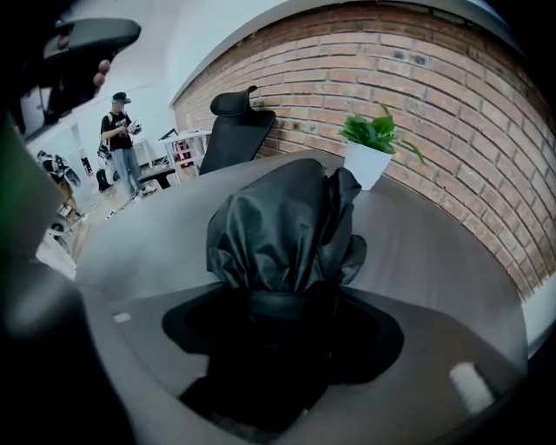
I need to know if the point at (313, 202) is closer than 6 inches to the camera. yes
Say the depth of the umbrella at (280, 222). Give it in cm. Estimated at 8.1 centimeters.
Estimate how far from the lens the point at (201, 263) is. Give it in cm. Around 12.4 centimeters.
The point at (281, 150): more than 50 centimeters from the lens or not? yes
